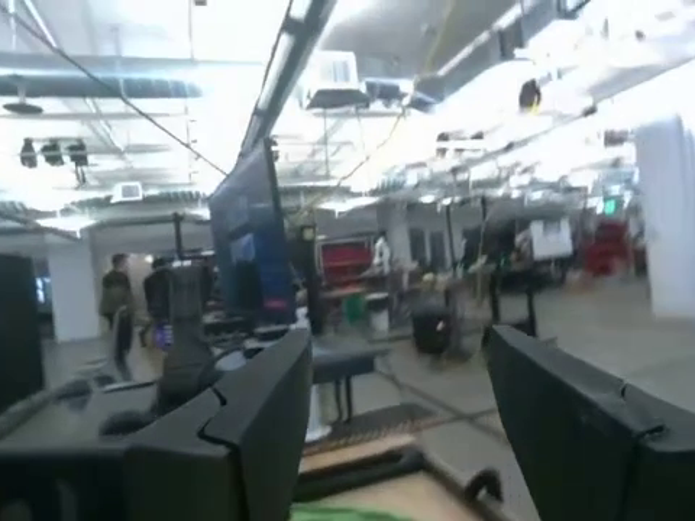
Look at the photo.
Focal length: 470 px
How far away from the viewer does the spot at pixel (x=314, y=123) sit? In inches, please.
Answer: Roughly 198 inches
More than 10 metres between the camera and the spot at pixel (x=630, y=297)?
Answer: No
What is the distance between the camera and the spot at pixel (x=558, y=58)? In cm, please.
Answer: Roughly 420 centimetres
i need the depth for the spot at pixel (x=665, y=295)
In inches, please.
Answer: Roughly 180 inches
